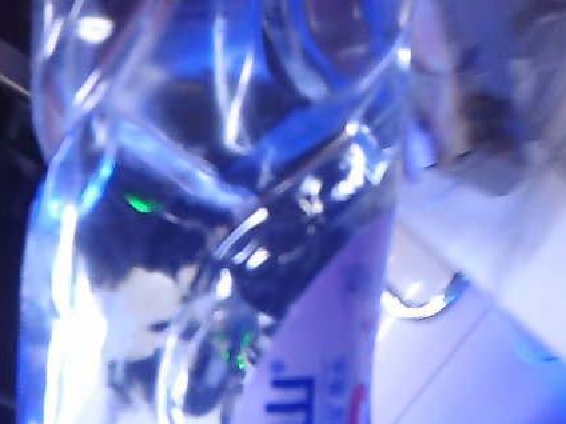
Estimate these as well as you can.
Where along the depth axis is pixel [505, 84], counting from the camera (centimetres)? About 37.9 cm from the camera.
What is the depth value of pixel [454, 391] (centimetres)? I'd say 118.5 cm.
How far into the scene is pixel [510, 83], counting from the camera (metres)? It's 0.375 m away.
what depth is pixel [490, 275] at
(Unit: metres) Pixel [490, 275] sits about 0.493 m away.
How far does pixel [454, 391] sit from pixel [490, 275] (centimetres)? Around 77.2 cm, point to point.
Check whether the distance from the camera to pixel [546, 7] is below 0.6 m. yes
